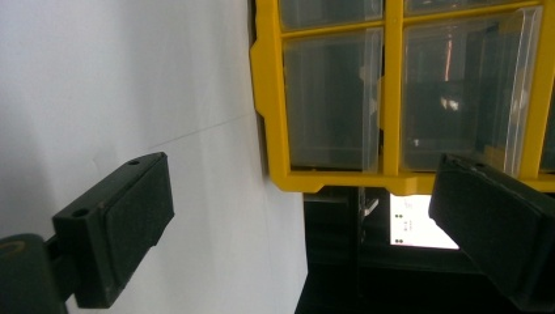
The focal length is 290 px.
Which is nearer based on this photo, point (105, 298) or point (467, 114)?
point (105, 298)

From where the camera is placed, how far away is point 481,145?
21.6 cm

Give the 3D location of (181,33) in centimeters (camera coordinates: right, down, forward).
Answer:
(-5.2, -6.8, 15.5)

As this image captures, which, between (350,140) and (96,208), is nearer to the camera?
(96,208)

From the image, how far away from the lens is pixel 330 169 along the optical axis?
10.17 inches

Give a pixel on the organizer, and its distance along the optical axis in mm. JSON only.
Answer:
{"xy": [393, 92], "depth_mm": 220}

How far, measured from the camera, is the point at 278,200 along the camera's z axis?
12.52 inches

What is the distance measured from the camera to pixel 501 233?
7.1 cm

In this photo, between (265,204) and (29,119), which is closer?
(29,119)

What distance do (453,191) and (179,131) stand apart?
0.129 m

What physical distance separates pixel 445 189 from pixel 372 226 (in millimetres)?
1546

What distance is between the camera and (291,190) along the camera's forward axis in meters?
0.261

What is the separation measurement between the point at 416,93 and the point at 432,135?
36mm

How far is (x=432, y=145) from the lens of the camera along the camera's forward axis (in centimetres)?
22.7

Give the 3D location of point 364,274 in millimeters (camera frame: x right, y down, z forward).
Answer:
(367, 493, 1189)

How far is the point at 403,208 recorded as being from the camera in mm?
1377

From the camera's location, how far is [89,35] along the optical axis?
10.5 cm

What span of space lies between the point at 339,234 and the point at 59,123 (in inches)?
68.47
